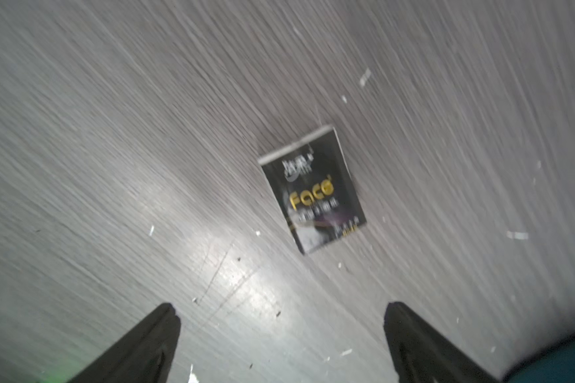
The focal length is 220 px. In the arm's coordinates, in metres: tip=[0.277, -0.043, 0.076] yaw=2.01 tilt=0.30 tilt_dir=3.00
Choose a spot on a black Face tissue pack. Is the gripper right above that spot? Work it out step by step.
Black Face tissue pack: at (313, 190)
Spot straight below the gripper: (261, 248)
Offset right in the image ≈ 0.029 m
Offset up in the image ≈ 0.043 m
Image right, in the arm's axes = (cos(yaw), sin(yaw)) = (cos(2.01), sin(2.01)) = (-0.425, 0.905)
Image up, in the arm's axes = (-sin(yaw), cos(yaw)) = (-0.905, -0.425)
Move = offset right · image right + offset up · image up = 0.029 · (-0.425, 0.905) + 0.043 · (-0.905, -0.425) = (-0.051, 0.008) m
Goal = tip + move = (0.277, -0.043) + (-0.051, 0.008) = (0.226, -0.035) m
Length of the move = √((-0.051)² + 0.008²) = 0.052 m
Lined up (within 0.02 m)? 0.052 ≥ 0.02, so no
